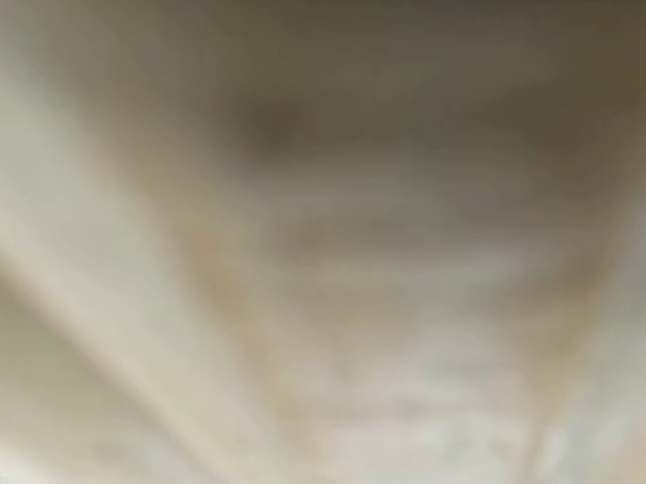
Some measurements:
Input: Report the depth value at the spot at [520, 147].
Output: Looks like 3.7 cm.
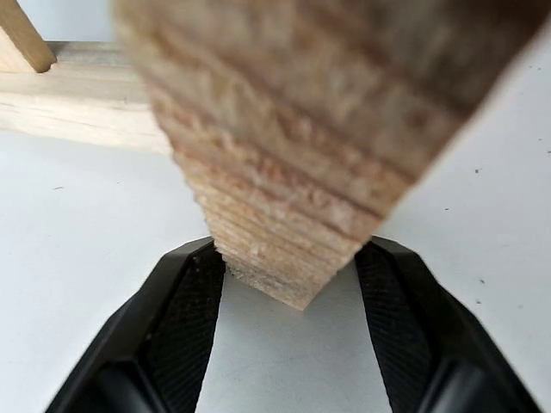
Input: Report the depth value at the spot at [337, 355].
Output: Looks like 8.4 cm.
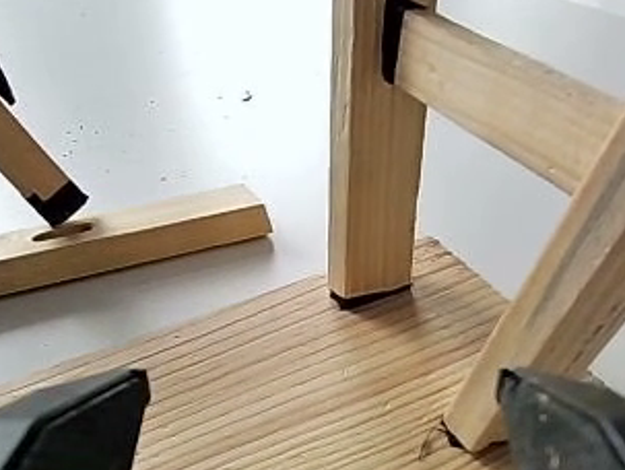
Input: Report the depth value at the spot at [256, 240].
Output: Looks like 36.1 cm.
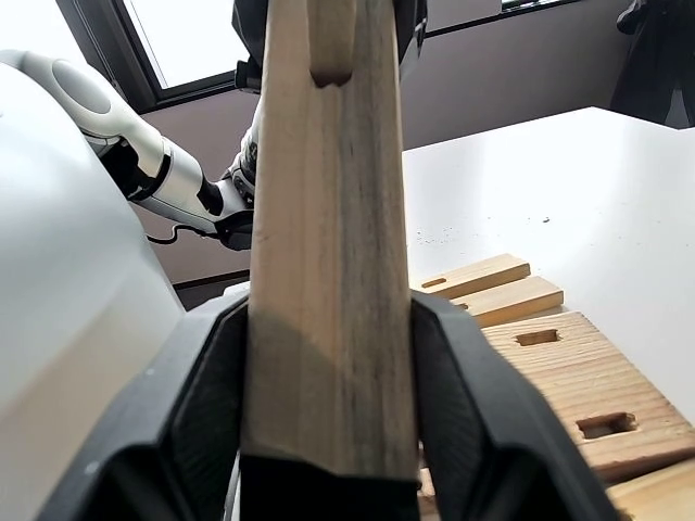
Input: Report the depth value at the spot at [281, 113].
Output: Looks like 9.7 cm.
